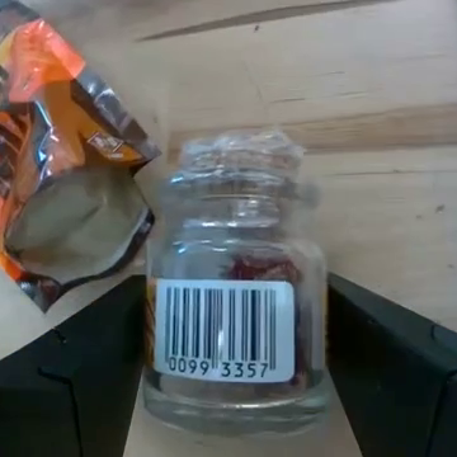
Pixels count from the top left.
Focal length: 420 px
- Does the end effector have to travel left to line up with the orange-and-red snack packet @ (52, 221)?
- yes
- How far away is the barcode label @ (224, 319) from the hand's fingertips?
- about 3.6 centimetres
